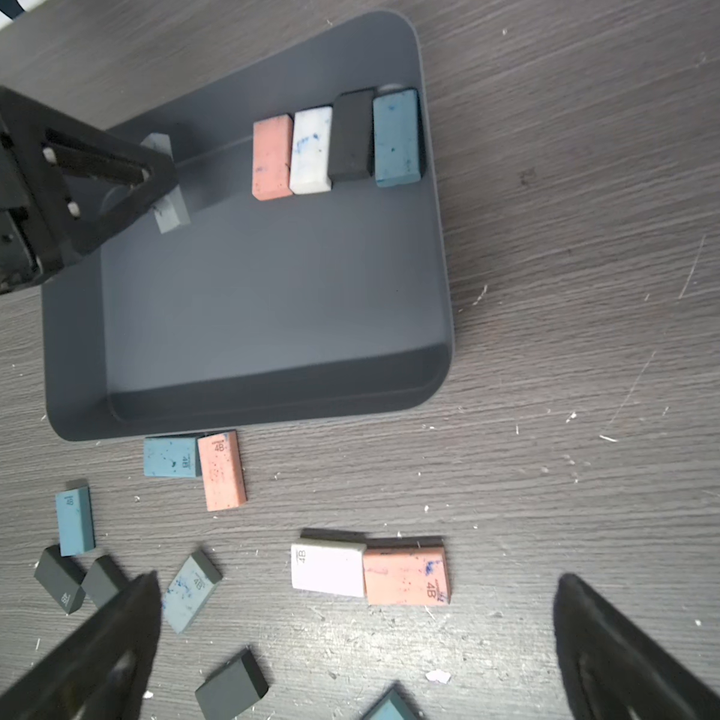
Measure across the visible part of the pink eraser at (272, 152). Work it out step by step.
Physical size ≈ 4.7 cm
Opposite edges: (272, 118), (272, 199)
Apparent size = 199 − 118 = 81 px
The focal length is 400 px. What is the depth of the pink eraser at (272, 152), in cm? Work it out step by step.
Distance from the camera = focal length × physical size / apparent size = 400 × 4.7 / 81 = 23.2 cm
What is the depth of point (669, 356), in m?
0.185
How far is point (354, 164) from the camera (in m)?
0.230
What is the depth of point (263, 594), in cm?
25.5
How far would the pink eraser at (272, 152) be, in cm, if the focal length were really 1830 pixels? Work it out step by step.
Distance from the camera = focal length × physical size / apparent size = 1830 × 4.7 / 81 = 106.2 cm
